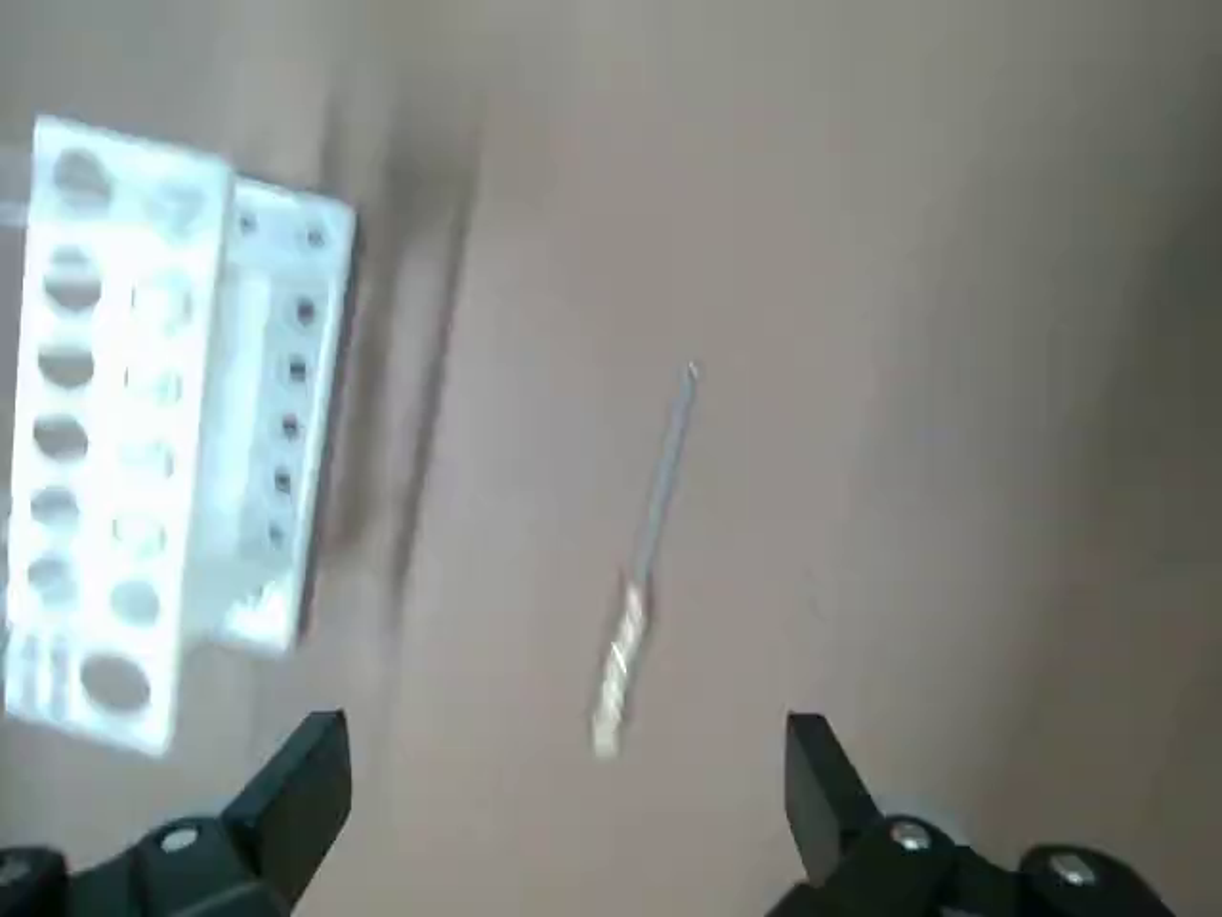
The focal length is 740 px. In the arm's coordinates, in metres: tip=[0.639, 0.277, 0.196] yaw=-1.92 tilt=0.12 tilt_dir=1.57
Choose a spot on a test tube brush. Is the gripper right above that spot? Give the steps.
Test tube brush: pixel (644, 562)
Spot straight below the gripper: (643, 514)
Error right in the image ≈ 0.000 m
Error up in the image ≈ -0.023 m
Image right, in the arm's axes = (cos(yaw), sin(yaw)) = (cos(-1.92), sin(-1.92)) = (-0.342, -0.940)
Image up, in the arm's axes = (-sin(yaw), cos(yaw)) = (0.940, -0.342)
Move = error right × image right + error up × image up = 0.000 × (-0.342, -0.940) + (-0.023) × (0.940, -0.342) = (-0.022, 0.008) m
Target = tip + move = (0.639, 0.277) + (-0.022, 0.008) = (0.617, 0.285) m
Distance to move = √((-0.022)² + 0.008²) = 0.023 m
Lined up (within 0.02 m)? 0.023 ≥ 0.02, so no
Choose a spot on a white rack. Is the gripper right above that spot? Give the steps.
White rack: pixel (153, 411)
Spot straight below the gripper: (643, 514)
Error right in the image ≈ -0.169 m
Error up in the image ≈ 0.057 m
Image right, in the arm's axes = (cos(yaw), sin(yaw)) = (cos(-1.92), sin(-1.92)) = (-0.342, -0.940)
Image up, in the arm's axes = (-sin(yaw), cos(yaw)) = (0.940, -0.342)
Move = error right × image right + error up × image up = -0.169 × (-0.342, -0.940) + 0.057 × (0.940, -0.342) = (0.111, 0.139) m
Target = tip + move = (0.639, 0.277) + (0.111, 0.139) = (0.750, 0.416) m
Distance to move = √(0.111² + 0.139²) = 0.178 m
Lined up (within 0.02 m)? 0.178 ≥ 0.02, so no
